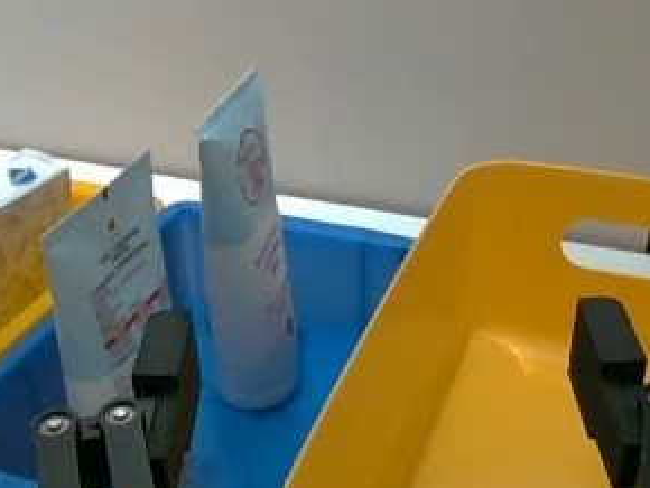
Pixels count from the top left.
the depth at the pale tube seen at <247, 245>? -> Depth: 16.7 in.
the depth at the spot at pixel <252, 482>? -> Depth: 17.2 in.
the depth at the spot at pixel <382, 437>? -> Depth: 15.1 in.
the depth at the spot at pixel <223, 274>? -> Depth: 16.8 in.
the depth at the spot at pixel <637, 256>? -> Depth: 24.8 in.
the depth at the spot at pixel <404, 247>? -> Depth: 19.6 in.
